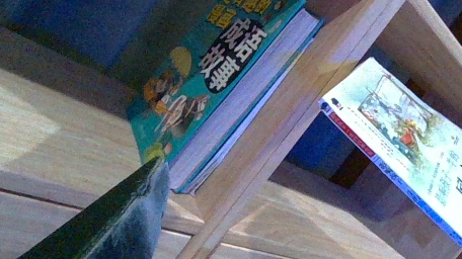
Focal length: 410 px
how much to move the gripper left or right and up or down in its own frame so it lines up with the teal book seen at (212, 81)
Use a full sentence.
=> The alignment correction needed for the teal book seen at (212, 81) in the gripper's own frame is 9.5 cm left and 14.3 cm down.
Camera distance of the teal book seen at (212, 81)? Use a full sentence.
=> Looking through the camera, the teal book seen at (212, 81) is about 44.1 cm away.
